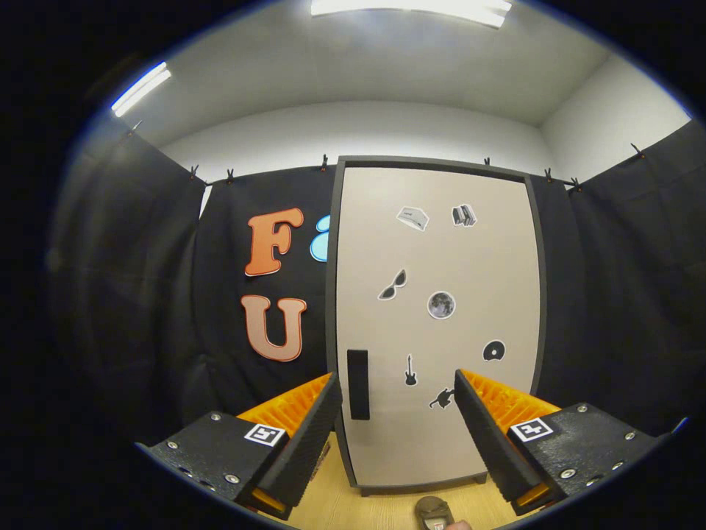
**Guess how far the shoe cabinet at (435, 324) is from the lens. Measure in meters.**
Maybe 0.360 m.

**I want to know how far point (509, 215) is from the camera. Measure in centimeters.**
37.1 cm, roughly.

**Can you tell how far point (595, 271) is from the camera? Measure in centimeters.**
Roughly 66.5 cm from the viewpoint.

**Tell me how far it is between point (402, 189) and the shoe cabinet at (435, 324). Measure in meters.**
About 0.275 m, straight-line.

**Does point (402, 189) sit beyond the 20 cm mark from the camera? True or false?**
true

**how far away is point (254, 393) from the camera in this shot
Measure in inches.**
Approximately 32.8 in.

